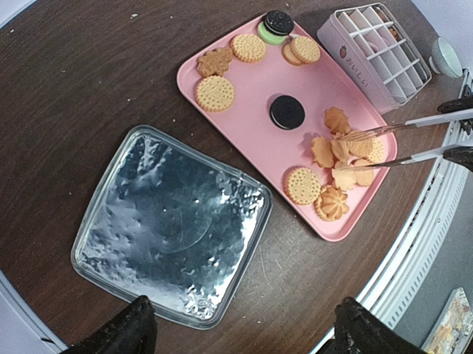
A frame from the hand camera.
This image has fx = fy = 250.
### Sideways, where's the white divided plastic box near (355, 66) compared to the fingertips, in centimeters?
right 17.0 cm

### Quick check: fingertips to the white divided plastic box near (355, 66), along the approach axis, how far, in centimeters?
31.6 cm

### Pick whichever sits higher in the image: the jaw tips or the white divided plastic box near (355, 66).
the white divided plastic box near (355, 66)

